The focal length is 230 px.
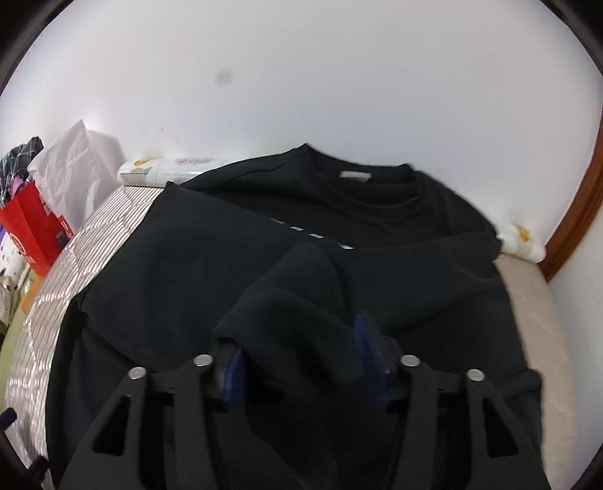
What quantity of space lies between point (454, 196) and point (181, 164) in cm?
43.5

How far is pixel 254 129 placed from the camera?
311 millimetres

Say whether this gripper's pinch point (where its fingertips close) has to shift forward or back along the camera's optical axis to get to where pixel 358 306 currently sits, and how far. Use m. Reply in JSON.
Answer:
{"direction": "forward", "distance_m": 0.071}

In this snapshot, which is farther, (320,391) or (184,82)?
(184,82)

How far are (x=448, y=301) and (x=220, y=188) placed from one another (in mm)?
313

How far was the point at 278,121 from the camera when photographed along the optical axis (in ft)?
0.984

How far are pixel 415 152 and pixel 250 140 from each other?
252 mm

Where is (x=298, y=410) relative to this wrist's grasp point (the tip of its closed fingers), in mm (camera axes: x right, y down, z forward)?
(-5, 71, 10)

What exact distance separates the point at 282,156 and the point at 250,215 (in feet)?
0.330

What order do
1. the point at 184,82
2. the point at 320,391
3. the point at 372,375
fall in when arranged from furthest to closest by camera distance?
the point at 184,82 > the point at 320,391 > the point at 372,375

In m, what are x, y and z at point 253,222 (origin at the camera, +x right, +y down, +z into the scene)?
(-0.060, -0.041, 0.269)

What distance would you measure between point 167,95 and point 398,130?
380 mm

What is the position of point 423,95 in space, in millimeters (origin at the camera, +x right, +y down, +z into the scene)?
(165, -224, 236)

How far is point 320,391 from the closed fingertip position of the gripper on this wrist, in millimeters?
62

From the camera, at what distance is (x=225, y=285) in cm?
20.7

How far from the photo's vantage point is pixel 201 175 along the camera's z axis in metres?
0.305

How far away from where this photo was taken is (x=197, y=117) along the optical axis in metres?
0.303

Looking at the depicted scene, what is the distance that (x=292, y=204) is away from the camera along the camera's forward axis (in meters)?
0.300

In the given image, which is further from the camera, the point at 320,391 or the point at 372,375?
the point at 320,391

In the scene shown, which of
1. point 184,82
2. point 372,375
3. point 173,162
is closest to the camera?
point 372,375

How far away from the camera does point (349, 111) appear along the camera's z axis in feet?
0.906

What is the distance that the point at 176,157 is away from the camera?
0.351 metres

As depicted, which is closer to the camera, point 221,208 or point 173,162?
point 221,208

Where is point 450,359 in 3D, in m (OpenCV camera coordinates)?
(0.135, 0.096, 0.171)

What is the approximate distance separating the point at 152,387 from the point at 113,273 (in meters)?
0.199

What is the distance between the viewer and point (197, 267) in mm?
215

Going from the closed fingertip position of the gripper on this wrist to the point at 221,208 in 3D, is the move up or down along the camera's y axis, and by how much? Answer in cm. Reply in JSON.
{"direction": "up", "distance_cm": 9.7}
